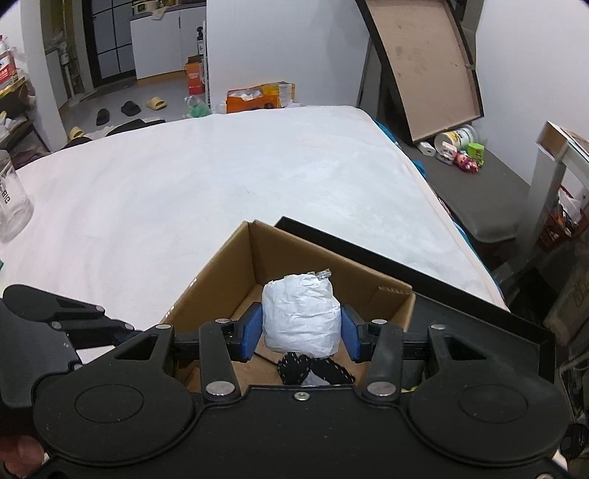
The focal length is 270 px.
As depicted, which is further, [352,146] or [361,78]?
[361,78]

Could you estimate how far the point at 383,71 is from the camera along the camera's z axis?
1.746 ft

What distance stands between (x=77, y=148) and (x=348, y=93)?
1475 millimetres

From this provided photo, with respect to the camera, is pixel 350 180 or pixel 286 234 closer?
pixel 286 234

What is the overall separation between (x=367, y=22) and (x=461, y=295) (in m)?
0.603

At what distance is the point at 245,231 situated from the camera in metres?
0.231

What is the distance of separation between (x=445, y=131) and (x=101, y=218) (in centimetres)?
82.4

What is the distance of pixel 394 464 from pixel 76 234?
48.2cm

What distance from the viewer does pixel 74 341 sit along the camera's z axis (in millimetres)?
117

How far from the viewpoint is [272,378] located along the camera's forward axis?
235 millimetres

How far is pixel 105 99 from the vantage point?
5.959 ft

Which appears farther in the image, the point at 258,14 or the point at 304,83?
the point at 304,83

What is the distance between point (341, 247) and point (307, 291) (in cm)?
19.2

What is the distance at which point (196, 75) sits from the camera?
1662 mm

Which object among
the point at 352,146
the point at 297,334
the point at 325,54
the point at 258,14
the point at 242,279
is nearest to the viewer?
the point at 297,334

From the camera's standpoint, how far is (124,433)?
0.036m

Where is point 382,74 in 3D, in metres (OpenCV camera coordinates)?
(0.202, -0.423, 0.574)

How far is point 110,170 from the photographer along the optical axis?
43.9 centimetres

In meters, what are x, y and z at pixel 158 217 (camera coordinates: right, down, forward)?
(-0.211, -0.040, 0.365)

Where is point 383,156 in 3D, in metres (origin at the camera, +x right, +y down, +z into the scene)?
(0.159, -0.171, 0.499)

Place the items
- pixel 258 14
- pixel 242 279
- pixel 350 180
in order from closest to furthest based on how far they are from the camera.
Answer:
1. pixel 242 279
2. pixel 350 180
3. pixel 258 14

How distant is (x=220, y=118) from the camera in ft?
1.891

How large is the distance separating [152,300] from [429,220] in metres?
0.399
